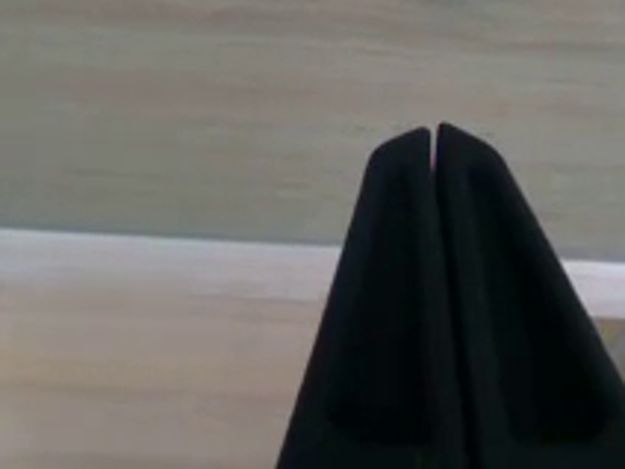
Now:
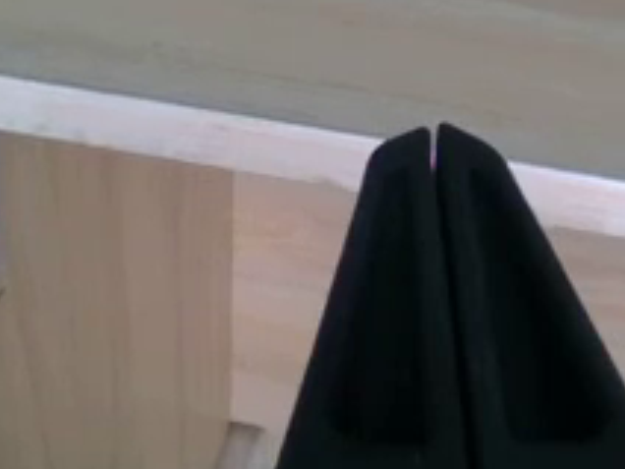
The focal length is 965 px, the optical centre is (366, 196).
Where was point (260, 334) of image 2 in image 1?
out of view
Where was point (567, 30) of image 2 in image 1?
out of view
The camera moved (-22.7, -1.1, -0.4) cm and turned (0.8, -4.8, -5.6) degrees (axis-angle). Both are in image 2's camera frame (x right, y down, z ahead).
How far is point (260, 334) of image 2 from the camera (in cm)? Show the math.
In image 1: out of view, so can't triangulate
Depth ≈ 97.5 cm
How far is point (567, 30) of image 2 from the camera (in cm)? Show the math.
In image 1: out of view, so can't triangulate
Depth ≈ 32.9 cm
